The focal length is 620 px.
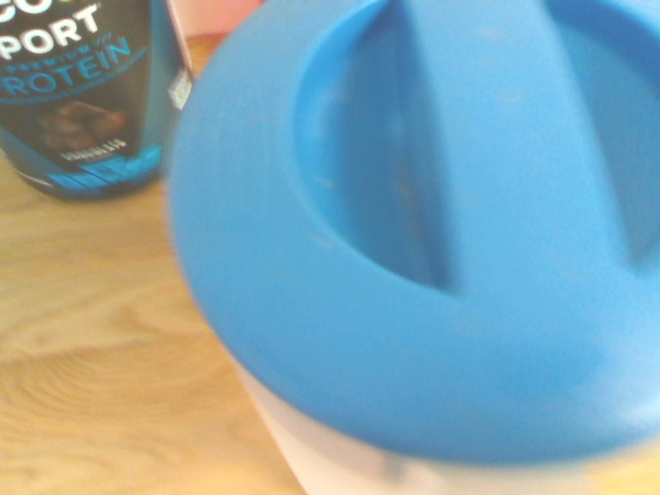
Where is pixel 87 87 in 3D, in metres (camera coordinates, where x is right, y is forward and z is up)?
(-0.120, 0.309, 0.076)

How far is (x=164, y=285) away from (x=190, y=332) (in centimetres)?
3.5

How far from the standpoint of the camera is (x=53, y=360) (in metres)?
0.347

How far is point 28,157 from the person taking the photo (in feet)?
1.137

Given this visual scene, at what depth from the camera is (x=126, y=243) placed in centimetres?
38.2

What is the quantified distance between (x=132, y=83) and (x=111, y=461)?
19.4 cm

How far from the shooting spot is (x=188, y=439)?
32.7 centimetres

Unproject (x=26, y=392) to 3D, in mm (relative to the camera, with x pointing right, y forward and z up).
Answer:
(-164, 339, -81)

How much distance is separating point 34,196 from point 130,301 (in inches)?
4.01

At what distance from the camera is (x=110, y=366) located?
0.345 m

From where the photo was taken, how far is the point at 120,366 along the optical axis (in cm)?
34.5

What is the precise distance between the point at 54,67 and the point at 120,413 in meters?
0.177

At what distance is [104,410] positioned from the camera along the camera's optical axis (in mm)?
334

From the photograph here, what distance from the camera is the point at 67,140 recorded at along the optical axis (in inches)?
13.19
